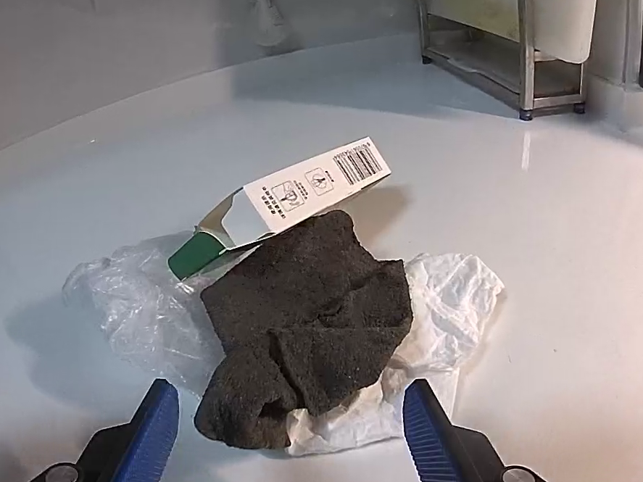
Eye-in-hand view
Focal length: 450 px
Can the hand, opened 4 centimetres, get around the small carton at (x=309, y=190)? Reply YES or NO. YES
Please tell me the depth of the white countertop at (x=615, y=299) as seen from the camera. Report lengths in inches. 7.3 inches
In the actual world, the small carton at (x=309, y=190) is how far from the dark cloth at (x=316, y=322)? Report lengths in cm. 6.3 centimetres
